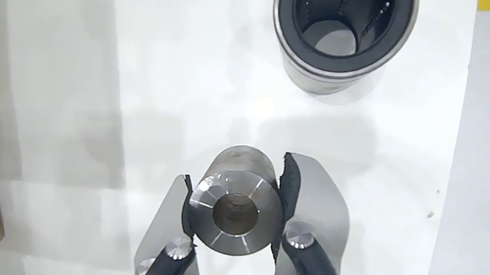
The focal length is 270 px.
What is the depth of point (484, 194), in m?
0.674
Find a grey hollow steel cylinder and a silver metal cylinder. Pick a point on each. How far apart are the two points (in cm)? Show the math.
Grey hollow steel cylinder: pixel (345, 7), depth: about 13.2 cm
Silver metal cylinder: pixel (235, 211), depth: about 10.6 cm
Difference in the image plane: about 11.2 cm
Depth difference = 13.2 - 10.6 = 2.6 cm
Total distance = sqrt(difference in the image plane^2 + depth difference^2) = sqrt(11.2^2 + 2.6^2) = 11.5 cm
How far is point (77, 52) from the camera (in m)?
0.195
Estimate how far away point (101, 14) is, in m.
0.185
